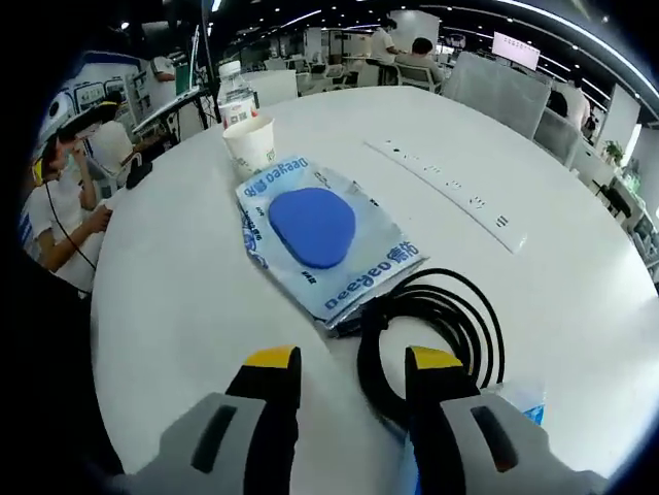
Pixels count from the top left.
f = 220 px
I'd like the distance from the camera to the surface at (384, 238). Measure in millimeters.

209 mm, roughly.

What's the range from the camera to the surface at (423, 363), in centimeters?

Somewhere near 8 cm.

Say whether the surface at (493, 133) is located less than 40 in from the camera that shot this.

Yes.

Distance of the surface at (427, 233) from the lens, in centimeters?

About 23 cm from the camera.

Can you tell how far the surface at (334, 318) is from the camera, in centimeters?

Close to 16 cm.

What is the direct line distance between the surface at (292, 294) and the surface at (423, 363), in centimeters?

That's roughly 13 cm.

